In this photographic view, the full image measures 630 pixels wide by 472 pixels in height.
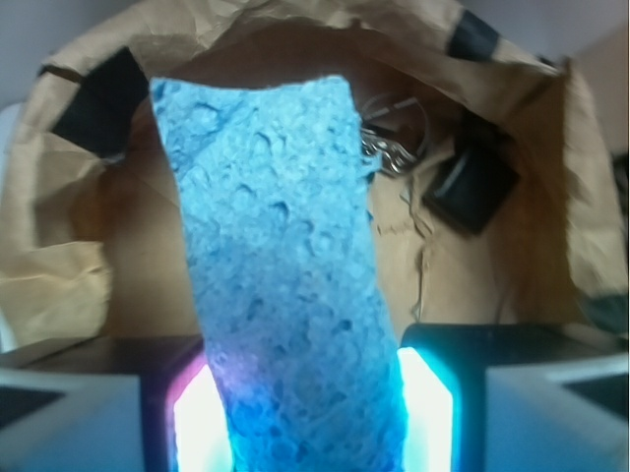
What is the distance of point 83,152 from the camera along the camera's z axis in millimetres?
111

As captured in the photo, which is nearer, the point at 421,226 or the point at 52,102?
the point at 52,102

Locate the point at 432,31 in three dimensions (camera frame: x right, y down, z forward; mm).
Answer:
(49, -77, 114)

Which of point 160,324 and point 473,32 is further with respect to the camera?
point 160,324

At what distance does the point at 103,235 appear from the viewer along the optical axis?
0.616 feet

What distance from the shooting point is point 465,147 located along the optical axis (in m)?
0.201

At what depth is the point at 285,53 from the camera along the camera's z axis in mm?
168

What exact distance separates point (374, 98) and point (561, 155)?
0.113 metres

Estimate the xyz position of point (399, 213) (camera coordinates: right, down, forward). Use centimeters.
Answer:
(6.5, -1.8, 21.2)

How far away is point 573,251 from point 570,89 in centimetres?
6.1

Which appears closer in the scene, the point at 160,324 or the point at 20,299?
the point at 20,299

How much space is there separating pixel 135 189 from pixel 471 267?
0.221m

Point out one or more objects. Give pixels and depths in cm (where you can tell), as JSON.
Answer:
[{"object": "blue sponge", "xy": [281, 266]}, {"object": "brown paper bag", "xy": [58, 286], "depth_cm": 10.2}]

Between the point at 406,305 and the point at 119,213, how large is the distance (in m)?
0.188

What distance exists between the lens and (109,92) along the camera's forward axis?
0.110 metres

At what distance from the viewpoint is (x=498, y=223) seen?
20.8 centimetres

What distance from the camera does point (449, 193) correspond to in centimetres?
20.2

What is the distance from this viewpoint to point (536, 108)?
12.7 centimetres
